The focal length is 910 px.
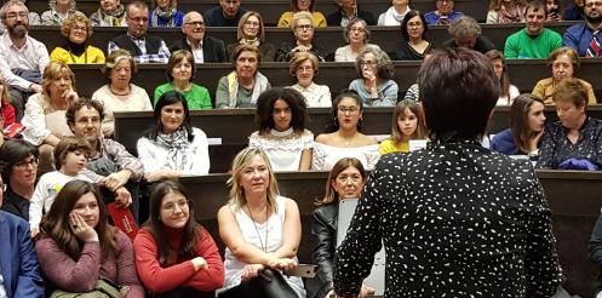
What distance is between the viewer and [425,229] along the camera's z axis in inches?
57.2

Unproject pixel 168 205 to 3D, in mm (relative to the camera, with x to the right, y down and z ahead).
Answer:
(-505, 217, 3521)

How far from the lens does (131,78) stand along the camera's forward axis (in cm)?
540

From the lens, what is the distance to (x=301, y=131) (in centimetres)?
458

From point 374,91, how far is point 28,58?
7.17 feet

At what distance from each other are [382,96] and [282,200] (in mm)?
1739

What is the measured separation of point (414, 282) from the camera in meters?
1.48

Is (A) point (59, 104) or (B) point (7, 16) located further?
(B) point (7, 16)

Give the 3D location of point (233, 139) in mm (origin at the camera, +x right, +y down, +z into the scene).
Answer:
(-367, -49, 4982)

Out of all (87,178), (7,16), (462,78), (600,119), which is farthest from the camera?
(7,16)

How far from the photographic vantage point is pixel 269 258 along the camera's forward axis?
3589 millimetres

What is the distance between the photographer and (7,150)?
3.68 metres

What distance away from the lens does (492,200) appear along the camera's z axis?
57.0 inches

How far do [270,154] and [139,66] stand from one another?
5.07 ft

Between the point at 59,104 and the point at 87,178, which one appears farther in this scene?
the point at 59,104

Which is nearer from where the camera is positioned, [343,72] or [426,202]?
[426,202]

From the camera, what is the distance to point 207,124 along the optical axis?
4960 millimetres

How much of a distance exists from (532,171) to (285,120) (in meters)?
3.09

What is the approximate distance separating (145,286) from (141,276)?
0.14 feet

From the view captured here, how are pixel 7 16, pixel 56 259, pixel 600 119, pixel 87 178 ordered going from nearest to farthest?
pixel 56 259
pixel 87 178
pixel 600 119
pixel 7 16

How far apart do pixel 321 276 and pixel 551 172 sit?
3.56 feet

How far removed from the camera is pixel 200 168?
4.47m

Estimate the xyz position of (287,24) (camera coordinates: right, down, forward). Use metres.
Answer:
(-0.10, -1.00, 7.33)
